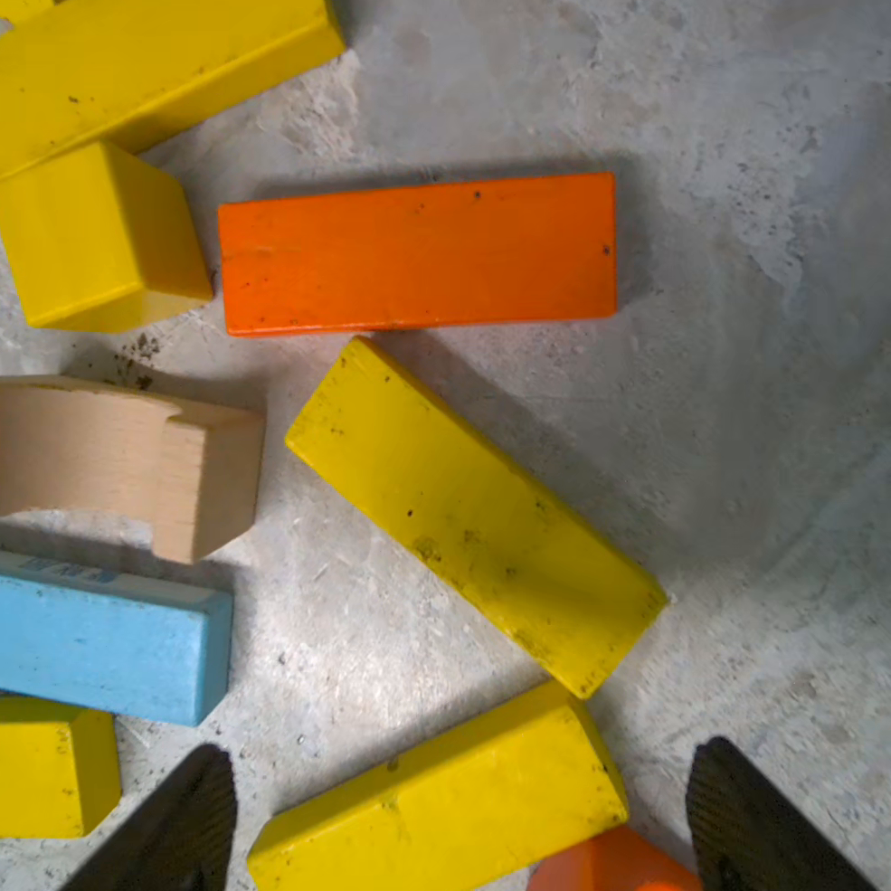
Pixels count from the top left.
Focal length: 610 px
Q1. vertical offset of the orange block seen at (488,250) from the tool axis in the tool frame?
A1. 2.4 inches up.

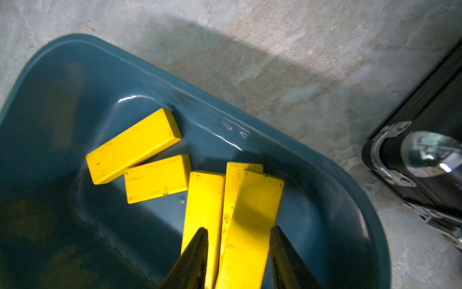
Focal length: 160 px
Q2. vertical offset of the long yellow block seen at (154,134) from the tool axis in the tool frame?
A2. 1.3 inches up.

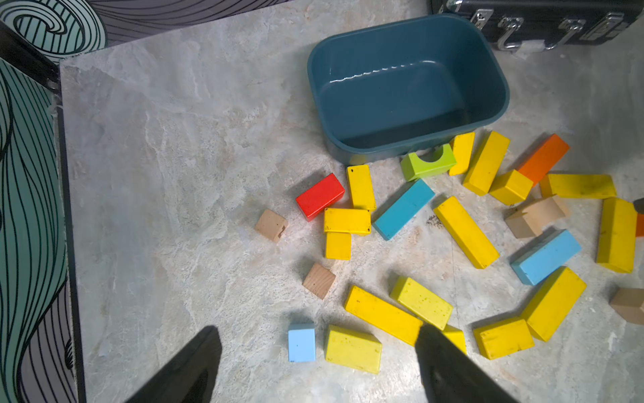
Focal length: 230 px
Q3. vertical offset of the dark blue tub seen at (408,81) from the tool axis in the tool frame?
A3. 3.5 inches up.

